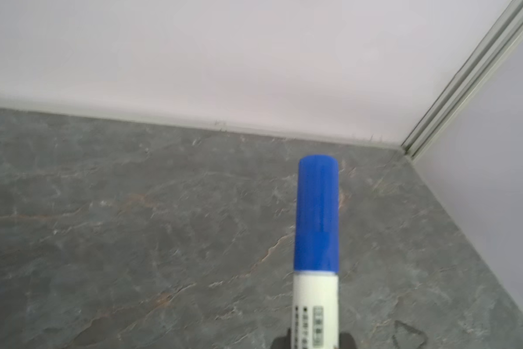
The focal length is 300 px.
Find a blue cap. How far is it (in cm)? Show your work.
Position in the image: (315, 236)
Edges: (316, 270), (321, 155)
Apparent size = sqrt((321 - 316)^2 + (270 - 155)^2) = 115 px
Real size ≈ 3.4 cm
Distance from the camera = focal length * real size / apparent size = 300 * 3.4 / 115 = 8.9 cm
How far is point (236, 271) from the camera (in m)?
0.28
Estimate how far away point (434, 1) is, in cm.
43.1
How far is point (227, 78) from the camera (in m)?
0.39
